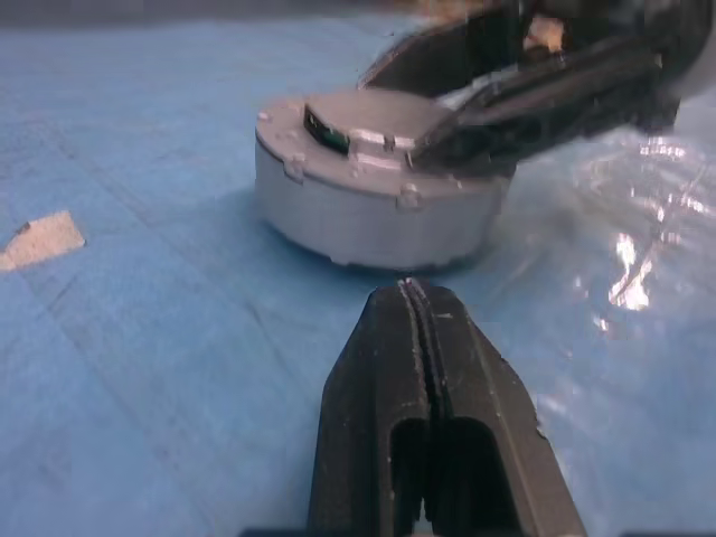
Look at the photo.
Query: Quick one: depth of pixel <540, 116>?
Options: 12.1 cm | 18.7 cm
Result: 12.1 cm
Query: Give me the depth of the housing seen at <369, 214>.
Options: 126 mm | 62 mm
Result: 126 mm
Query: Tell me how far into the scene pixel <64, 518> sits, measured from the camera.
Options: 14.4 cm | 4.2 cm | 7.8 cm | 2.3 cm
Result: 7.8 cm
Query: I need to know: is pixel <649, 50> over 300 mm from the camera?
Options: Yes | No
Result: No
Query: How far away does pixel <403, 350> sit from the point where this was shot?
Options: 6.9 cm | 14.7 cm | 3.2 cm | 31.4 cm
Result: 6.9 cm
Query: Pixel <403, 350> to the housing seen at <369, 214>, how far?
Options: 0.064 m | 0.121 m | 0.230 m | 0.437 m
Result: 0.064 m
